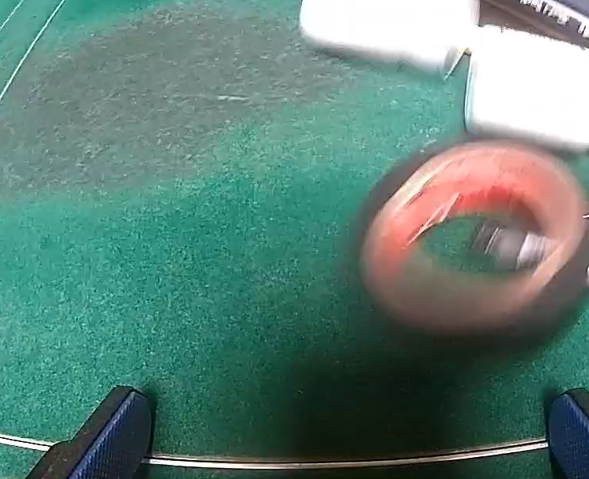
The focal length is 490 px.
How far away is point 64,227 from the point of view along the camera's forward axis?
0.503ft

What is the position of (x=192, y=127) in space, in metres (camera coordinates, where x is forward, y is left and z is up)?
(0.172, 0.038, 0.041)

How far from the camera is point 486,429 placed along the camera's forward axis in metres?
0.106

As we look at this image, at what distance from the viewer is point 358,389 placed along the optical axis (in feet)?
0.379

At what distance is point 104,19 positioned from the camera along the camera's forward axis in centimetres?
22.9

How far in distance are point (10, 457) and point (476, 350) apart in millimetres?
135

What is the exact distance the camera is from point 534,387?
109mm

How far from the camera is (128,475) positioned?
3.86 inches

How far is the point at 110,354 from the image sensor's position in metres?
0.127

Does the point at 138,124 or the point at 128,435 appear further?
the point at 138,124

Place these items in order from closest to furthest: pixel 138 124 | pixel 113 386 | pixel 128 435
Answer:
pixel 128 435 → pixel 113 386 → pixel 138 124

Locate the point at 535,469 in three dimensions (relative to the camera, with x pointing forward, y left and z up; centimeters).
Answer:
(9.8, -5.8, -5.7)

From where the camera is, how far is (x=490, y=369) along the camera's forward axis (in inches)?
4.48

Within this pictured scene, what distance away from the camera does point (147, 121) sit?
17.7cm

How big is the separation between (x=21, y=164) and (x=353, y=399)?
15.6cm

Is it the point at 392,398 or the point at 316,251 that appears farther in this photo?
the point at 316,251

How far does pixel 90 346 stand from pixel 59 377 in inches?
0.53

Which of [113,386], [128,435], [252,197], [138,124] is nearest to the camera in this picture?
[128,435]

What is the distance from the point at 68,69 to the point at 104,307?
13.5cm

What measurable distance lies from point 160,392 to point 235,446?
0.025m

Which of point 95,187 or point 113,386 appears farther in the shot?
point 95,187

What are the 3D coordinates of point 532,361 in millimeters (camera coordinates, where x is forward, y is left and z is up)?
(113, -62, -32)
